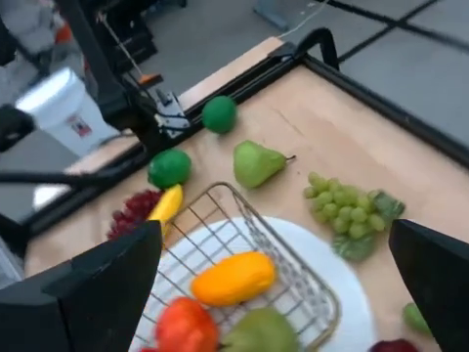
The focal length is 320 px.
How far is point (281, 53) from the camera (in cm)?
71.6
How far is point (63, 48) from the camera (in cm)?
249.2
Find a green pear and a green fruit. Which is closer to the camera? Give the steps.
Green pear: at (259, 161), depth ≈ 49.0 cm
Green fruit: at (170, 164), depth ≈ 57.6 cm
Compare the depths: 49.0 < 57.6
Closer: green pear
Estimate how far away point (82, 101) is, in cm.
217.4
